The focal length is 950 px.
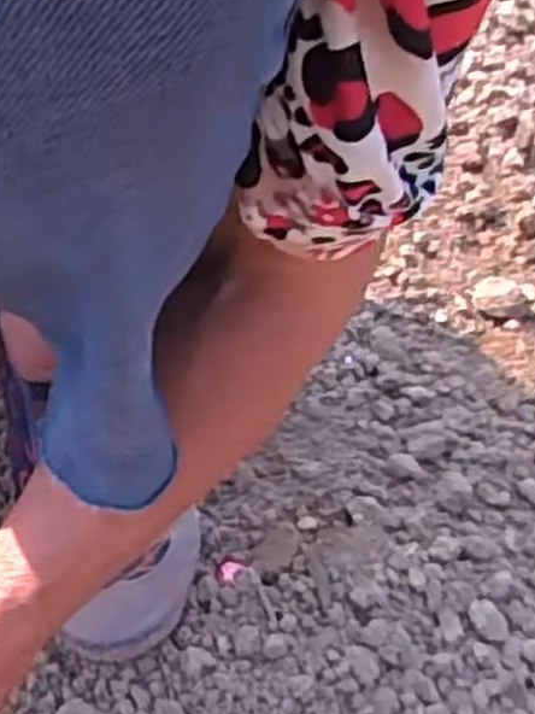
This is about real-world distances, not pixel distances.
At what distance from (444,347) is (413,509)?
0.143 m

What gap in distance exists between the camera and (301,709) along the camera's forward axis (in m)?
0.447

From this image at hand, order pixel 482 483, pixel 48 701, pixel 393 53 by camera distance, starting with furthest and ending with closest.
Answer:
pixel 482 483, pixel 48 701, pixel 393 53

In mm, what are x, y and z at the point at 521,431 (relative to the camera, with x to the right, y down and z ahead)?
(155, 47, 596)

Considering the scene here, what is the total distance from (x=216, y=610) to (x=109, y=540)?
149 mm

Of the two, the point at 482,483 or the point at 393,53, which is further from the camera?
the point at 482,483

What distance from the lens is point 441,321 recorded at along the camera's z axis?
26.06 inches

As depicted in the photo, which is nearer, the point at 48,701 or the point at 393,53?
the point at 393,53

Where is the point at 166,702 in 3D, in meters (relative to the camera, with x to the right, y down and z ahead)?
(-0.048, 0.166, 0.439)

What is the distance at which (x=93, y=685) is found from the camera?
0.448m

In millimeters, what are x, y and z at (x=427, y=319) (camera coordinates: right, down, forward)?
(107, -24, 663)

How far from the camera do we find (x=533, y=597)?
20.57 inches

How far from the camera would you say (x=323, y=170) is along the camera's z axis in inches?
9.78

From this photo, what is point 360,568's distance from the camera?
1.645ft

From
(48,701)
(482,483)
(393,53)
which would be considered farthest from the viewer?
(482,483)

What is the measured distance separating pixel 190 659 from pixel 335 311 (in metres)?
0.211

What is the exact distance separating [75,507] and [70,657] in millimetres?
151

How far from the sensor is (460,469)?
0.577 m

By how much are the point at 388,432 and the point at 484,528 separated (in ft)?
0.265

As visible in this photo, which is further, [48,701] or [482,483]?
[482,483]

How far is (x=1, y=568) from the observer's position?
350mm

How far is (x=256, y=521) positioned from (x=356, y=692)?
110 mm

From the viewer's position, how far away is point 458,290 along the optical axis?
2.221 feet
